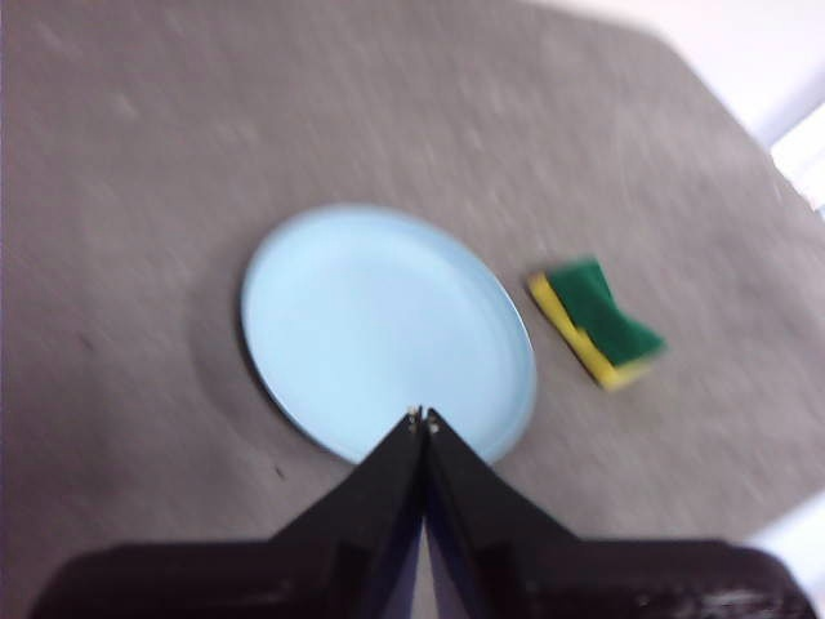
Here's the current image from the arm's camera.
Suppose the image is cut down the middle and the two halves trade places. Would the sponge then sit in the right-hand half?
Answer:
no
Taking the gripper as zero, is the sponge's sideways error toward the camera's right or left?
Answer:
right
